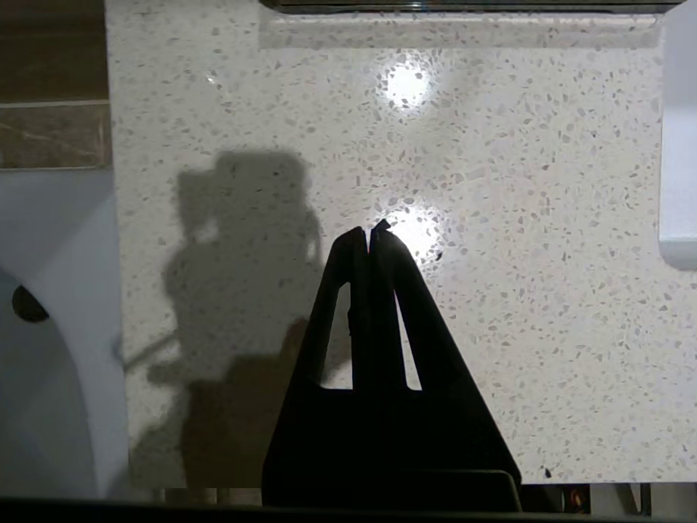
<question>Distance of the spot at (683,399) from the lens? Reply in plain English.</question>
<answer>The spot at (683,399) sits 28.5 centimetres from the camera.</answer>
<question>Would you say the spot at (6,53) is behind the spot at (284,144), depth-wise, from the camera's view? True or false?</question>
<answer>true</answer>
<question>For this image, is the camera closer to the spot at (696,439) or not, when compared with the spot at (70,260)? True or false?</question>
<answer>true</answer>
